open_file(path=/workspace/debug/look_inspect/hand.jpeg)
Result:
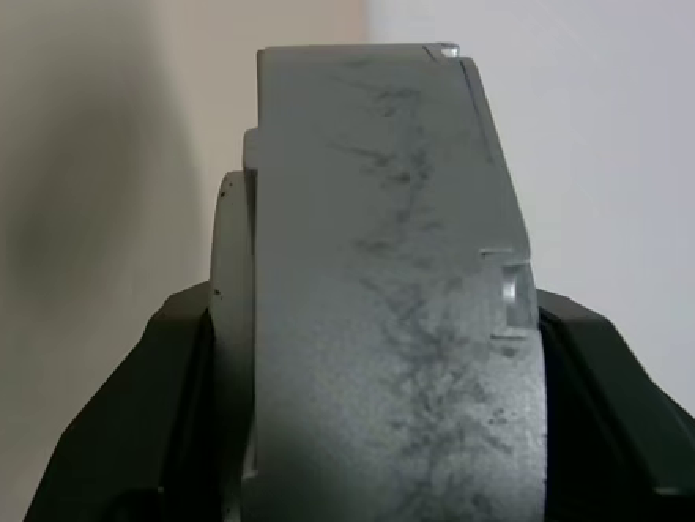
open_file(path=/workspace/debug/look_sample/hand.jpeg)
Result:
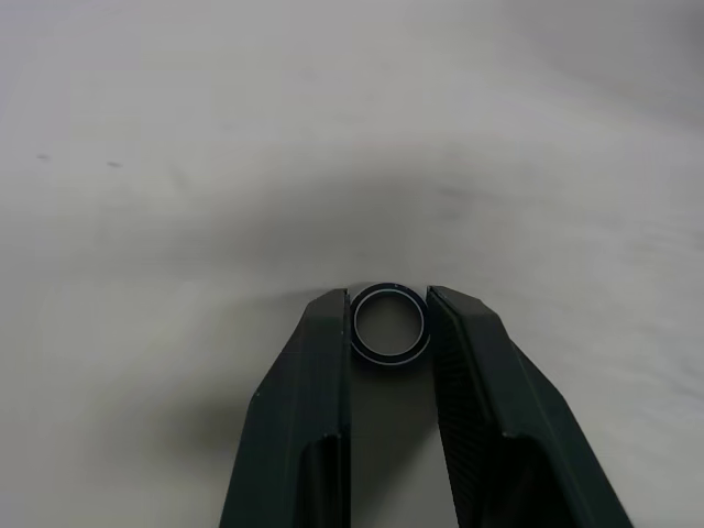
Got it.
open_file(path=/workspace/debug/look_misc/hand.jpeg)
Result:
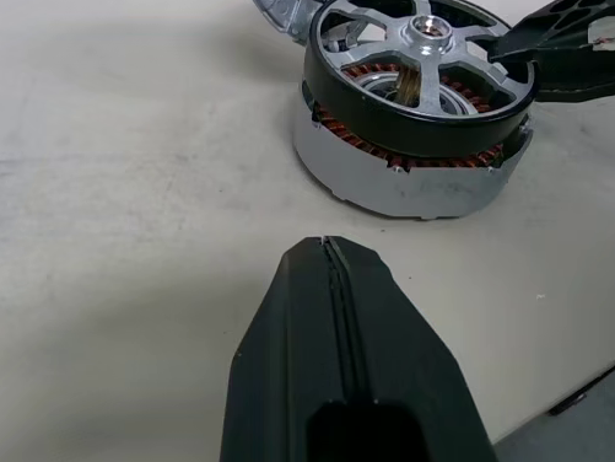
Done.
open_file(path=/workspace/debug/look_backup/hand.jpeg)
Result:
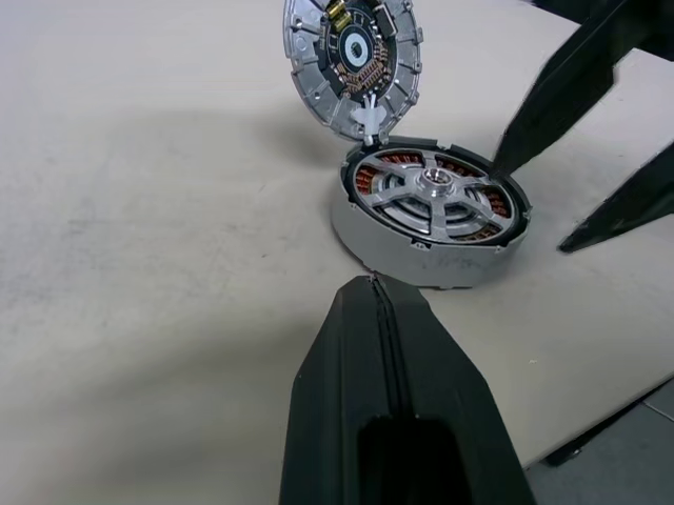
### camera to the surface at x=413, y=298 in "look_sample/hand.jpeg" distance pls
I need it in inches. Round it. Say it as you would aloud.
four inches

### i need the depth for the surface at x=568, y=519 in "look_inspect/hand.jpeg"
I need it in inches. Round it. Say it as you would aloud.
three inches

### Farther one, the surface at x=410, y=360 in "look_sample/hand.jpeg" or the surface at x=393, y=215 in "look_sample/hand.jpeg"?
the surface at x=393, y=215 in "look_sample/hand.jpeg"

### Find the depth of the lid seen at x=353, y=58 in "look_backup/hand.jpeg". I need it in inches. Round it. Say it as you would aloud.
eight inches

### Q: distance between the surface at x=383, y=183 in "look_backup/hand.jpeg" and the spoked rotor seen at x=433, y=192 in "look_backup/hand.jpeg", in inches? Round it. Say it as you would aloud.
one inch

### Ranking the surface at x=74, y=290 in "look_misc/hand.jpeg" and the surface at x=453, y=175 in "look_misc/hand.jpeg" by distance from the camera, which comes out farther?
the surface at x=453, y=175 in "look_misc/hand.jpeg"

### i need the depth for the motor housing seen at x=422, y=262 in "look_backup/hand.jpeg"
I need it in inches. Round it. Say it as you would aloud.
seven inches

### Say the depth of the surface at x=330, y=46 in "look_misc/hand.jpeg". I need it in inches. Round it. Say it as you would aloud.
eight inches

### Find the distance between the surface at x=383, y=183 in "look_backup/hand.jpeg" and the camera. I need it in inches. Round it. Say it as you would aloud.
eight inches

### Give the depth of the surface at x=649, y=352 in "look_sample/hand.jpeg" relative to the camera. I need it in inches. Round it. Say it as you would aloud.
four inches

